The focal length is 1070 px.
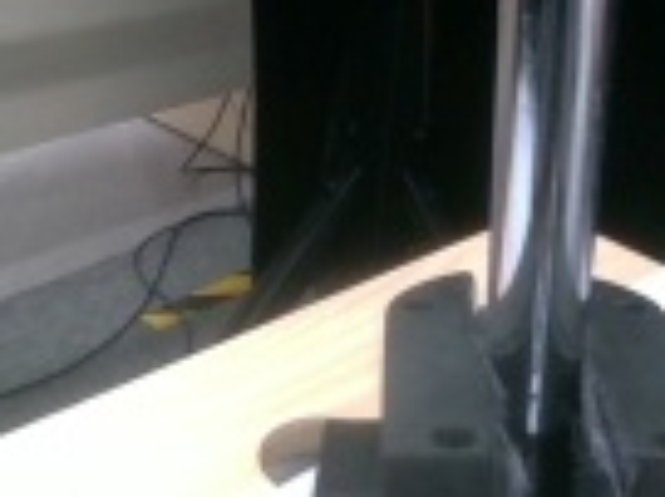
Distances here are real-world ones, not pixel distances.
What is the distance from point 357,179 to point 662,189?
0.46 meters

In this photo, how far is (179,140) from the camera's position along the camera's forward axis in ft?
7.21

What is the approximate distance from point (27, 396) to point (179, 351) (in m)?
0.24

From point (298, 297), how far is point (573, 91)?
150.5cm

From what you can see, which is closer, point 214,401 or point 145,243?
point 214,401

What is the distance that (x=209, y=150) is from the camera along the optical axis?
217.2cm

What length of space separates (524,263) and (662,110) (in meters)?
1.19

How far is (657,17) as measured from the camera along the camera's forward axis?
46.41 inches

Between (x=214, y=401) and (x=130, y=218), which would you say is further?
(x=130, y=218)

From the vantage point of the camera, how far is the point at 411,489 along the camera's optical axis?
76mm

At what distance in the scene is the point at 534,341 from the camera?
0.288 ft

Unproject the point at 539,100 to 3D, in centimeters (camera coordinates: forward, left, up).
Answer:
(8.0, -1.6, 1.1)

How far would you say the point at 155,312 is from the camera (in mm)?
1777

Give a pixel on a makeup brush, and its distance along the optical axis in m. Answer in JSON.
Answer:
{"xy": [549, 130], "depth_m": 0.081}

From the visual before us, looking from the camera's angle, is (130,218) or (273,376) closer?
(273,376)

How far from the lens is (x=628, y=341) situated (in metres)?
0.09

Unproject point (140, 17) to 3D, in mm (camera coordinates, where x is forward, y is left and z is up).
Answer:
(1666, 287, 348)

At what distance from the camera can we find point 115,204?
2.01m
